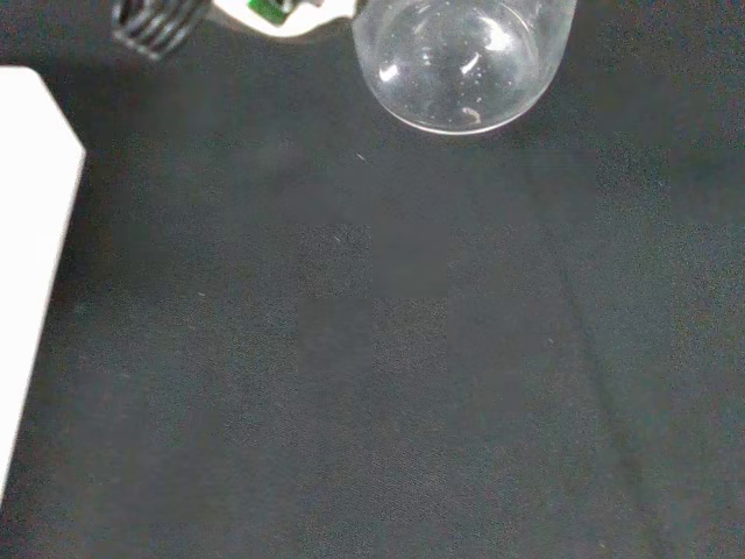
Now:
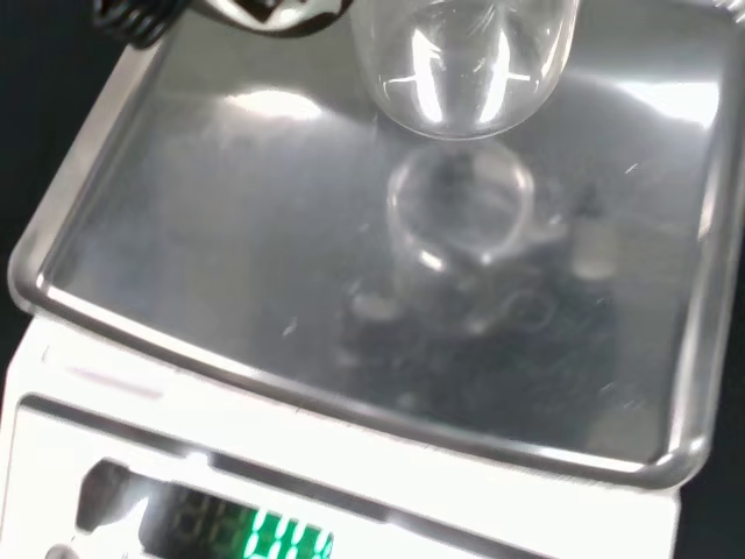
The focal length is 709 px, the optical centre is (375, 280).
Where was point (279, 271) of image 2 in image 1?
out of view
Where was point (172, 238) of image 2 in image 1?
out of view
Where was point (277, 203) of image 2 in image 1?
out of view
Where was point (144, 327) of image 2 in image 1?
out of view
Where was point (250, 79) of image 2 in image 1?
out of view
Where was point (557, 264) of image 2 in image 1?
out of view
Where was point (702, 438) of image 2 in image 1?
out of view
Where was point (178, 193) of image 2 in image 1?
out of view
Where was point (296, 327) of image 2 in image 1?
out of view
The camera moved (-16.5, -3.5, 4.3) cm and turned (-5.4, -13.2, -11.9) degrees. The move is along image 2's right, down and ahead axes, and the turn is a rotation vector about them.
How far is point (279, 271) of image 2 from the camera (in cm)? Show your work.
In image 1: out of view, so can't triangulate
Depth: about 20.9 cm
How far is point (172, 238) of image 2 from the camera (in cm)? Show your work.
In image 1: out of view, so can't triangulate
Depth: about 21.6 cm
